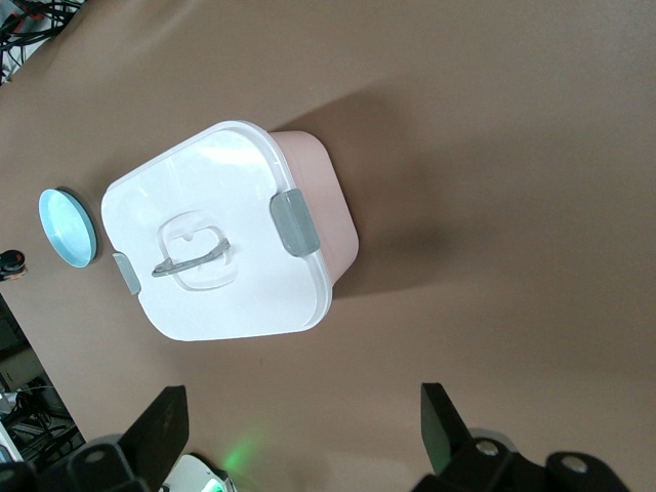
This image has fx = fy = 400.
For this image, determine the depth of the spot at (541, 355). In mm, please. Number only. 470
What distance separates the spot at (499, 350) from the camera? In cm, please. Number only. 49.4
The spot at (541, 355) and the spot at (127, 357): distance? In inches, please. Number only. 36.9
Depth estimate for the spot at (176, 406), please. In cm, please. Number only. 14.0
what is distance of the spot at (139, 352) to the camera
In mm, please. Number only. 953
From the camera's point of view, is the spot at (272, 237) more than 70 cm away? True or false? False.
